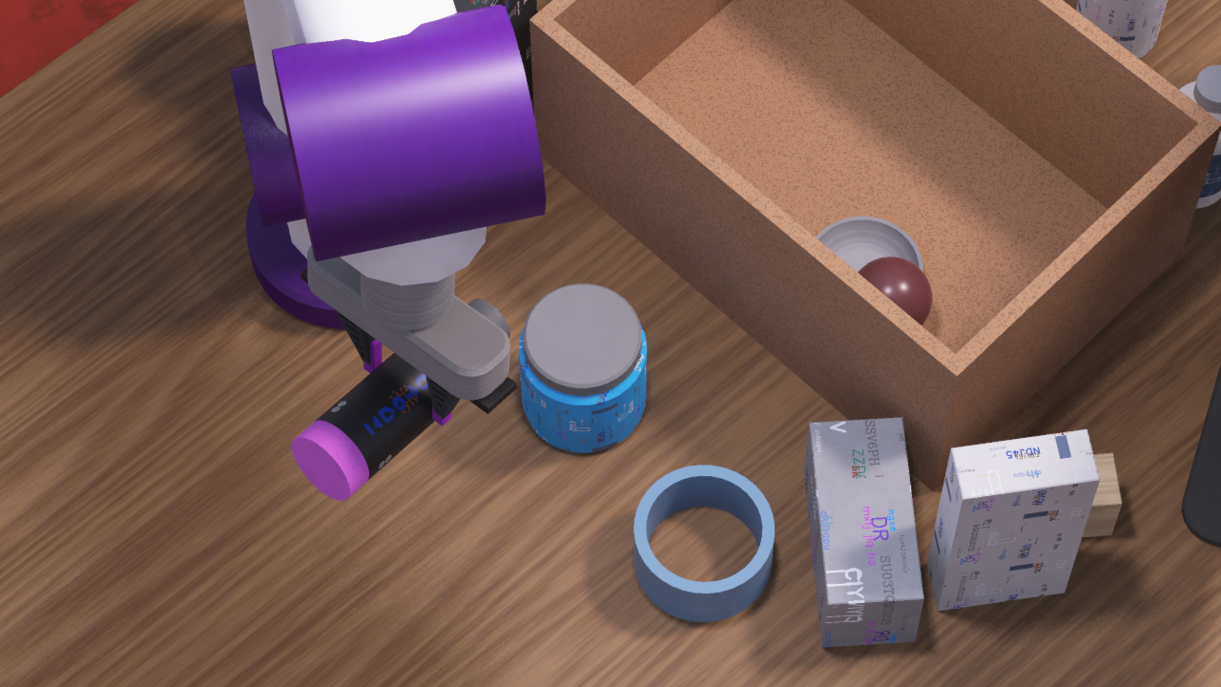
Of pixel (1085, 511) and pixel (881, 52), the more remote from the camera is pixel (881, 52).
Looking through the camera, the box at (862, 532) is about 2.0 m away.
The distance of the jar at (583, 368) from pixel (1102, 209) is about 0.4 m.
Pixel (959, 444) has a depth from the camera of 2.1 m.
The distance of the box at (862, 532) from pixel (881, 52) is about 0.4 m.
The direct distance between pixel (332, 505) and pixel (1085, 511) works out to 0.5 m.
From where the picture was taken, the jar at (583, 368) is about 2.0 m away.
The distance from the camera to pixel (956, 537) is 1.9 m.
